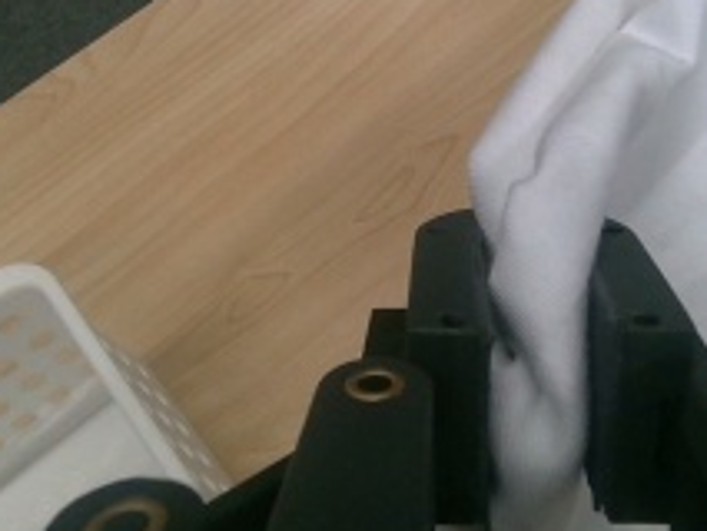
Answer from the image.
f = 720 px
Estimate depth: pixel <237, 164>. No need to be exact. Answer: About 350 millimeters.
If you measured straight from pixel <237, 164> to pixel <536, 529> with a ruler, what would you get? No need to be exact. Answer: About 288 millimeters.
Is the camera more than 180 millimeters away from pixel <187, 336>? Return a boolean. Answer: True
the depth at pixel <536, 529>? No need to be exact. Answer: About 83 millimeters.
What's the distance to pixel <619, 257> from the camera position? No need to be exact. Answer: About 85 millimeters.
